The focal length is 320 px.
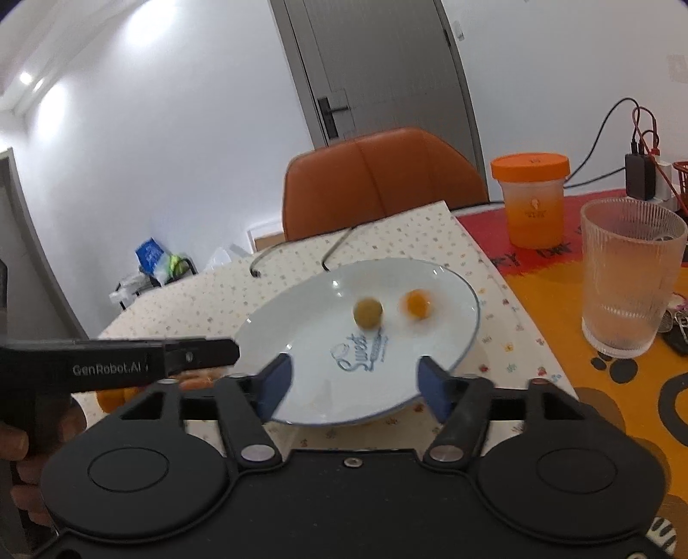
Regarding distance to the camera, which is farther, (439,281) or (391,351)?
(439,281)

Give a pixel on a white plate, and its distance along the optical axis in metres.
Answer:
[301,327], 0.311 metres

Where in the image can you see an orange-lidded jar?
(533, 202)

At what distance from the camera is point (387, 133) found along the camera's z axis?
73.0 cm

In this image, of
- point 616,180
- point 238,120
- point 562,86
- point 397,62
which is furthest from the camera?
point 238,120

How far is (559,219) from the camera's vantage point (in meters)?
0.325

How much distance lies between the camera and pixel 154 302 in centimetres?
56.0

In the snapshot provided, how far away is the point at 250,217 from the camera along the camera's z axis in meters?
1.801

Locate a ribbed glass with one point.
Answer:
(630, 275)

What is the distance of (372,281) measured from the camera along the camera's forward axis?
328mm

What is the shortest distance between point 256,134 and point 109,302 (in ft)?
6.163

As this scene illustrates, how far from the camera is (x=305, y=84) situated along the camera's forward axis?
4.742 ft

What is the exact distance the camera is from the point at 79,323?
2.044 m

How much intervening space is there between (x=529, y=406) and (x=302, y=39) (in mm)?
1855

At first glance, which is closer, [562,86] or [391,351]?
[391,351]

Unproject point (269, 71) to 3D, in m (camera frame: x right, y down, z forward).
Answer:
(-0.454, -1.149, 1.418)

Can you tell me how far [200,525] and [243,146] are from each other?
187.0 cm

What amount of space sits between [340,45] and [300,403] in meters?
1.744

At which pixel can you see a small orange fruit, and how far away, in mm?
(416, 303), 274 mm

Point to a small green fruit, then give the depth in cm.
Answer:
(368, 312), 27.7 cm

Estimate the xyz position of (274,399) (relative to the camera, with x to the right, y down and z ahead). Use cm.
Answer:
(-2.8, 4.1, 10.7)

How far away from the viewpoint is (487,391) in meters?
0.084
